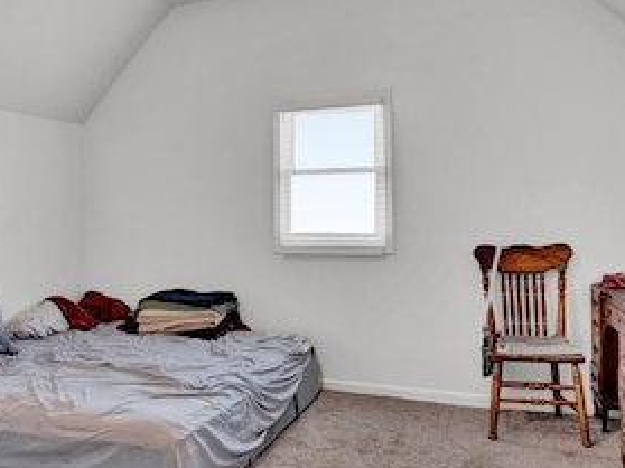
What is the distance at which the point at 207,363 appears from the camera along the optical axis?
3765 millimetres

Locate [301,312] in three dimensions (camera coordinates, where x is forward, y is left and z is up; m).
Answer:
(4.77, 0.10, -0.55)

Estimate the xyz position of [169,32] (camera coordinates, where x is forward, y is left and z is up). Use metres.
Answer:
(5.06, 1.11, 1.54)

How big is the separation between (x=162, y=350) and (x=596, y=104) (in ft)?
9.63

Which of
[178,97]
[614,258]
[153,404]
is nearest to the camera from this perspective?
[153,404]

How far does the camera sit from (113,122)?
5253 millimetres

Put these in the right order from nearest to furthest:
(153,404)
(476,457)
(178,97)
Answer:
(153,404)
(476,457)
(178,97)

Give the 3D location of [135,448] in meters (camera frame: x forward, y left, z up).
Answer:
(2.66, 0.72, -0.88)

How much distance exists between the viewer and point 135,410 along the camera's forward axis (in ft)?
9.33

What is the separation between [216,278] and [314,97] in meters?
1.48

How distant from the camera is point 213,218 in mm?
4969

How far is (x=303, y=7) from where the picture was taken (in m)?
4.74

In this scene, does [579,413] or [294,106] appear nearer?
[579,413]

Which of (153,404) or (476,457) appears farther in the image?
(476,457)

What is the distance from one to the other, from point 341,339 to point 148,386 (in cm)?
172

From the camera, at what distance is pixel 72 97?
4977 millimetres

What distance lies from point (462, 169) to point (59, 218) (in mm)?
2984

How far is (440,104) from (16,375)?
3047 mm

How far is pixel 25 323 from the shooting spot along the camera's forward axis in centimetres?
436

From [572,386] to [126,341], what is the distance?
2698mm

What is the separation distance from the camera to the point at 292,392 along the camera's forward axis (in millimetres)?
3899

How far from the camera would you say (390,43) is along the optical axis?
4.58m

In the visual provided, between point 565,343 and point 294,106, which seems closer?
point 565,343
